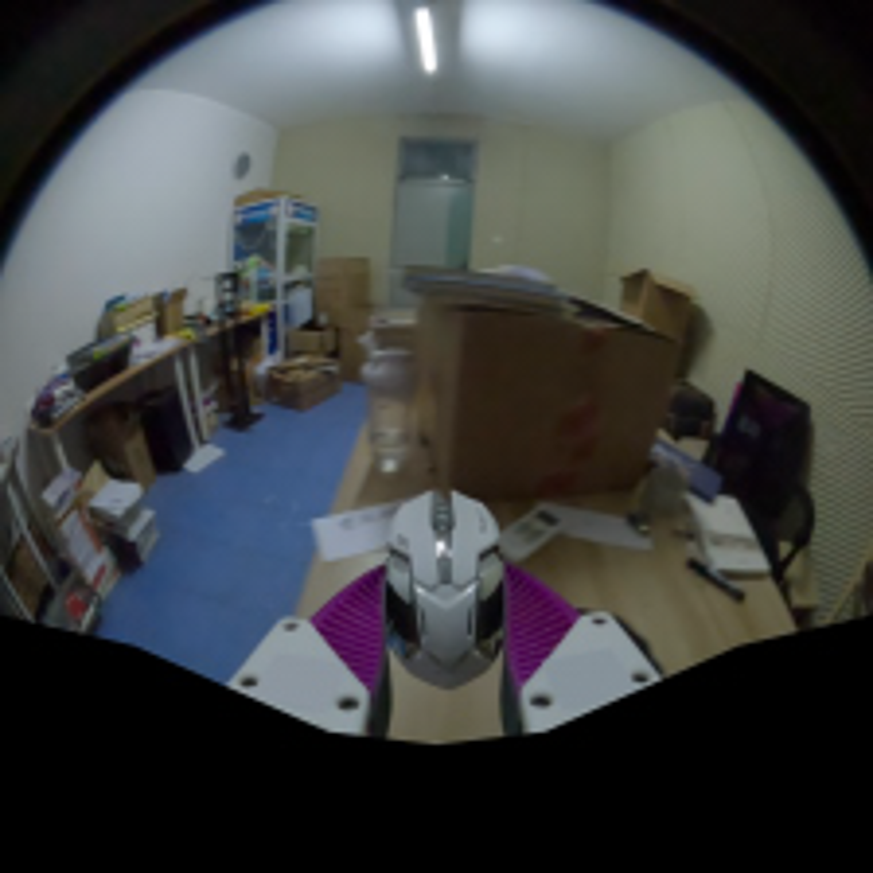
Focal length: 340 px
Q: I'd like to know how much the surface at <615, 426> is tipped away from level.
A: 90°
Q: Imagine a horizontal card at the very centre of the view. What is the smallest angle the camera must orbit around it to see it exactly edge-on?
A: 28°
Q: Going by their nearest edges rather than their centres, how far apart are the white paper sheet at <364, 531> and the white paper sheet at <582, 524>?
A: 24.5 centimeters
